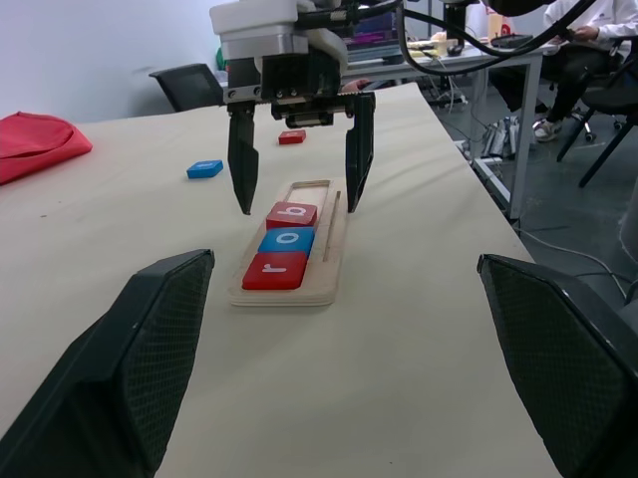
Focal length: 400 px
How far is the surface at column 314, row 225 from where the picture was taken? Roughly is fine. 28 cm
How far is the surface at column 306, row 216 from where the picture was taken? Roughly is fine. 28 cm
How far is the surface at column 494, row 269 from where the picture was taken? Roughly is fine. 10 cm
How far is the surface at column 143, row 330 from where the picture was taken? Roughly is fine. 6 cm
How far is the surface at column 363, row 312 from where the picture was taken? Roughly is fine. 21 cm
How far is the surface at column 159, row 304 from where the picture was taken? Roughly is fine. 7 cm
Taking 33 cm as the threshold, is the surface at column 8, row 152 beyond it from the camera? yes
